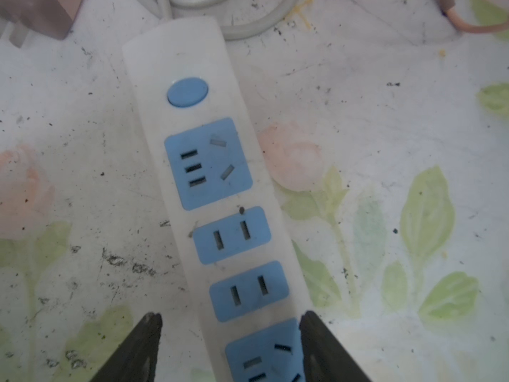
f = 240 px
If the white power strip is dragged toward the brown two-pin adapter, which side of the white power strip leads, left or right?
left
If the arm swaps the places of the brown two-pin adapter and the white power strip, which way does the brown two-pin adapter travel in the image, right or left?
right
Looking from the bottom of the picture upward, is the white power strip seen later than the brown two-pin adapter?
no
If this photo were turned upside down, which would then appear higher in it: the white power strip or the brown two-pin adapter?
the white power strip
